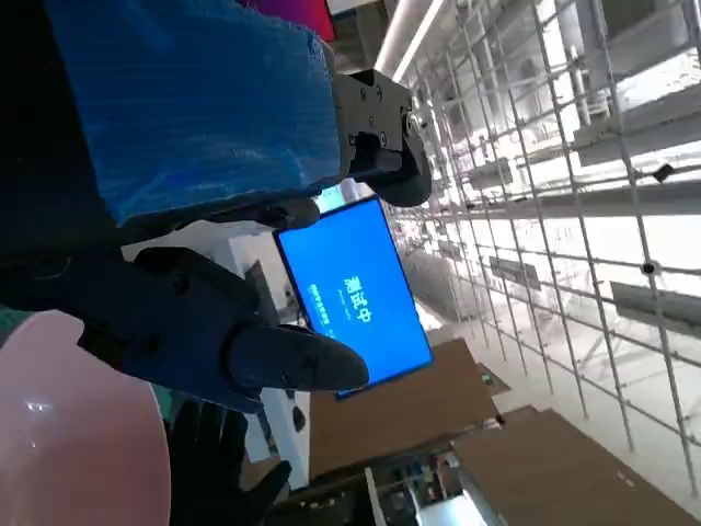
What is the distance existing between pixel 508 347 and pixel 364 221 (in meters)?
4.250

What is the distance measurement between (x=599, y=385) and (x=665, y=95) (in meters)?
2.375

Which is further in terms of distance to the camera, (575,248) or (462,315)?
(462,315)

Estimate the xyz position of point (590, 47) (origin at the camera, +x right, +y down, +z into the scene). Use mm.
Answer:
(1671, -1507, 2938)

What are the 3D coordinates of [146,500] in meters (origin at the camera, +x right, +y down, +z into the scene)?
(-0.160, 0.185, 0.336)

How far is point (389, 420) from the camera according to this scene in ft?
12.128

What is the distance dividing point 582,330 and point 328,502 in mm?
2670

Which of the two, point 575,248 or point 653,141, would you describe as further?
point 575,248

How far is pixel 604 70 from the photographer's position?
289.5 centimetres

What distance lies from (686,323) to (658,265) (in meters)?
0.415

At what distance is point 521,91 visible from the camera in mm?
3903

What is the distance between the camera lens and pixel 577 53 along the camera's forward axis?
122.30 inches

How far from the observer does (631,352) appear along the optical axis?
3.420 metres

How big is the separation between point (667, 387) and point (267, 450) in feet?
10.394

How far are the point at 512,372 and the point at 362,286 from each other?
3.895 metres

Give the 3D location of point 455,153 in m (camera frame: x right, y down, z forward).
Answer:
(1.305, -1.377, 5.283)

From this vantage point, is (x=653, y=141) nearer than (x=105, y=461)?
No

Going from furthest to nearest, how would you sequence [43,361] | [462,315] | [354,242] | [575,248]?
1. [462,315]
2. [575,248]
3. [354,242]
4. [43,361]

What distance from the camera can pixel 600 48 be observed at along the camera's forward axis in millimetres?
2874

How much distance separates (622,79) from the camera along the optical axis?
9.045ft

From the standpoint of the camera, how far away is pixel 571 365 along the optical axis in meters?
4.043

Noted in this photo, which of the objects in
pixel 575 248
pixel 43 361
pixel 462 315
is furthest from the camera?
pixel 462 315

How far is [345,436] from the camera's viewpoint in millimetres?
3641
